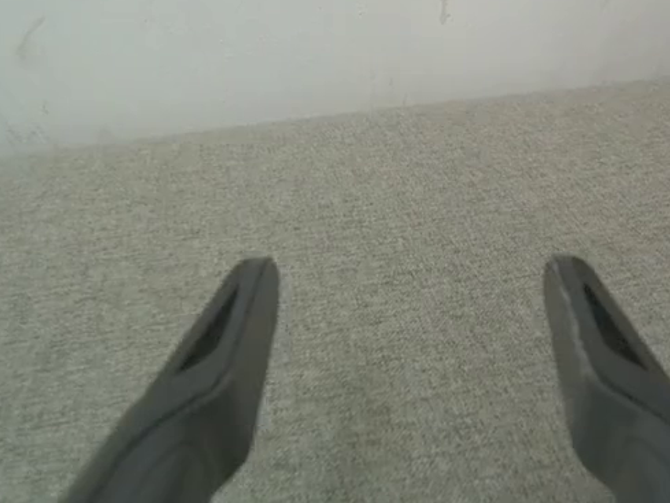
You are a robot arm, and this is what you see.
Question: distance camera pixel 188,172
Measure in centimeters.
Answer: Roughly 25.5 centimeters from the viewpoint.

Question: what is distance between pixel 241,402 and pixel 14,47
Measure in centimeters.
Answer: Around 35.8 centimeters.

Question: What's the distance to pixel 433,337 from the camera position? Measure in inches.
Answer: Pixel 433,337 sits about 6.7 inches away.

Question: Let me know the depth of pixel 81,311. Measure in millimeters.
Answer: 194 millimeters from the camera.

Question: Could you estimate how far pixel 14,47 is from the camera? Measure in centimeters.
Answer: About 38.0 centimeters from the camera.

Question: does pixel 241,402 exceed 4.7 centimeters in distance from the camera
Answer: Yes.

